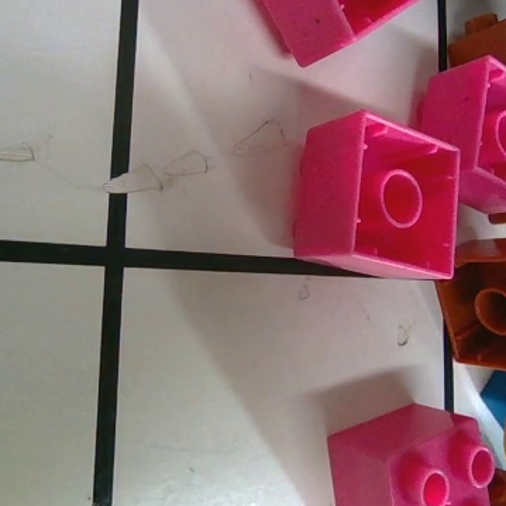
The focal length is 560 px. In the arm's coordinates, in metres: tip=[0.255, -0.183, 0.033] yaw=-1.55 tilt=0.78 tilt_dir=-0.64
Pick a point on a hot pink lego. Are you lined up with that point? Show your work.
Hot pink lego: at (378, 189)
Where the gripper would land, going straight down: (163, 393)
Offset right in the picture ~ 0.039 m
Offset up in the picture ~ 0.042 m
Picture right, in the arm's axes = (cos(yaw), sin(yaw)) = (cos(-1.55), sin(-1.55)) = (0.021, -1.000)
Picture up, in the arm's axes = (-sin(yaw), cos(yaw)) = (1.000, 0.021)
Move = offset right * picture right + offset up * picture up = 0.039 * (0.021, -1.000) + 0.042 * (1.000, 0.021) = (0.043, -0.038) m
Target = tip + move = (0.255, -0.183) + (0.043, -0.038) = (0.298, -0.221) m
Length of the move = sqrt(0.043**2 + (-0.038)**2) = 0.057 m
Lined up (within 0.02 m)? 0.057 >= 0.02, so no
